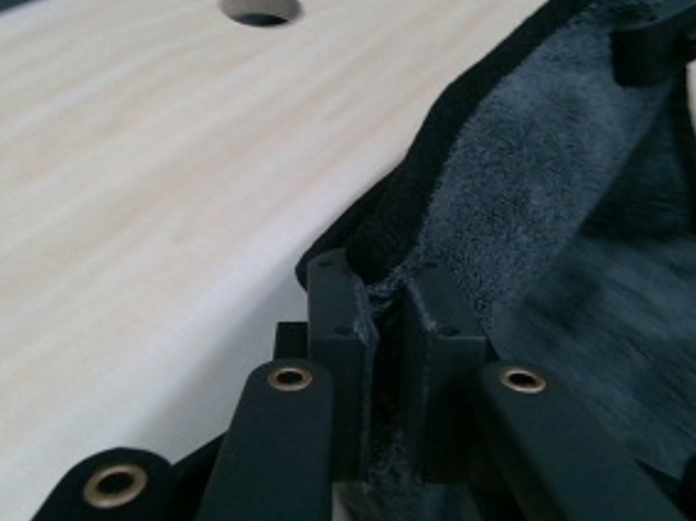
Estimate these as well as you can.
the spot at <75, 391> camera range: 16.2 cm
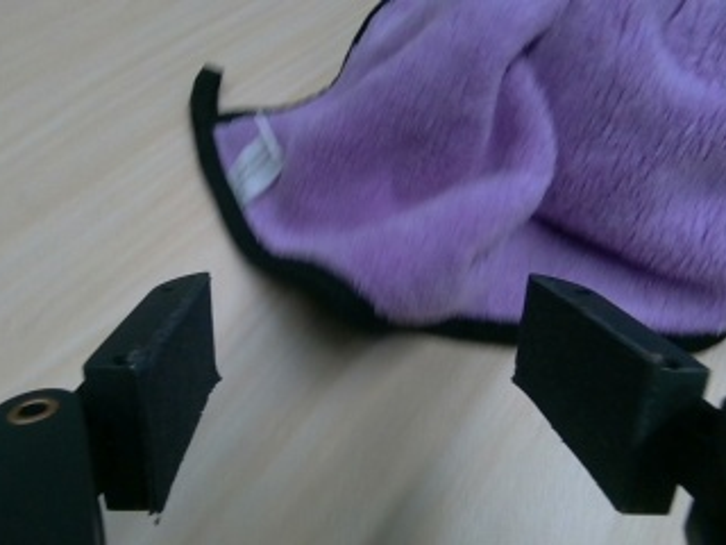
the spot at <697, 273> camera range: 16.0 cm
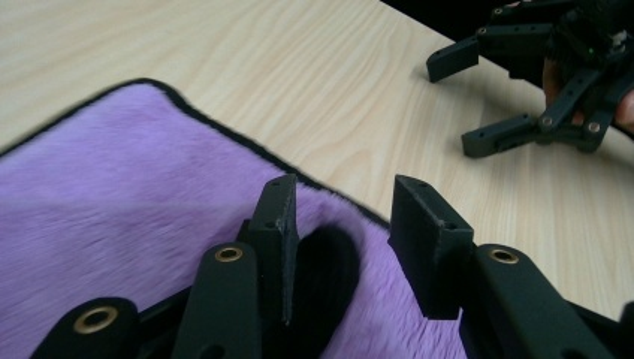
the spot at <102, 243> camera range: 12.6 cm
